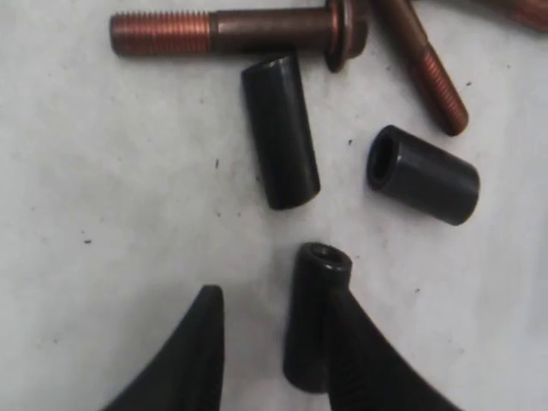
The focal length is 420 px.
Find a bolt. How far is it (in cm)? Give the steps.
Location: (334, 29)
Opposite edges: (110, 35), (366, 35)
Apparent span = 366 − 110 = 256 px
Physical span ≈ 6.1 cm
Depth = focal length × physical span / apparent span = 420 × 6.1 / 256 = 10.0 cm
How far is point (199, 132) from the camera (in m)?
0.111
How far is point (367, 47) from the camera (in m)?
0.118
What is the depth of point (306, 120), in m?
0.107
